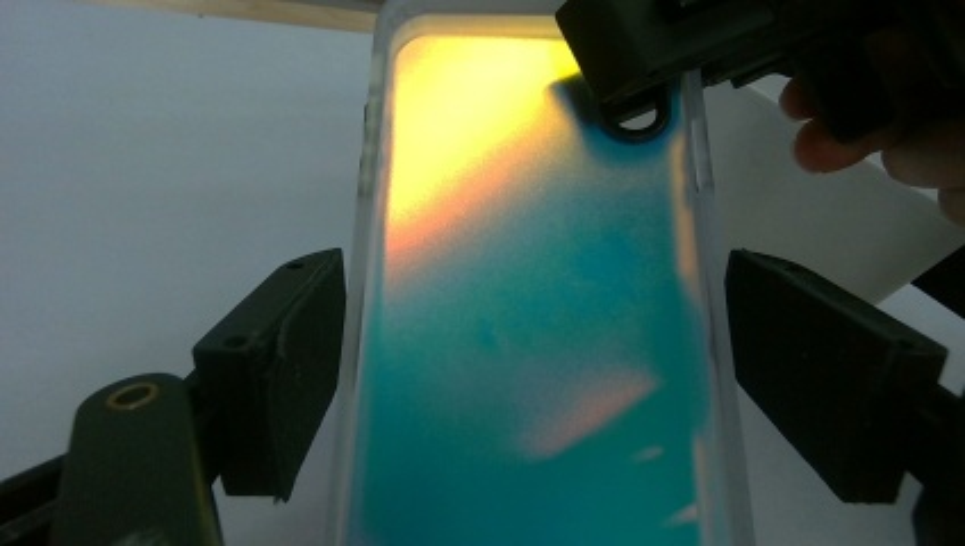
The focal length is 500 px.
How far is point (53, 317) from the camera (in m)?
0.14
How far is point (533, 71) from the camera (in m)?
0.11
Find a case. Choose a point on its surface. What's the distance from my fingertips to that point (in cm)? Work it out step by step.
Where the fingertips would meet: pixel (526, 282), depth ≈ 11.2 cm
Case: pixel (538, 387), depth ≈ 8.2 cm
Ahead = object depth - fingertip depth = 8.2 - 11.2 = -3.0 cm
Right of the fingertips ≈ -0.1 cm
Down from the fingertips ≈ 1.7 cm
Straight-line distance = sqrt(ahead^2 + right^2 + down^2) = sqrt((-3.0)^2 + (-0.1)^2 + 1.7^2) = 3.4 cm
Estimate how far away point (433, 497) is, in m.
0.08
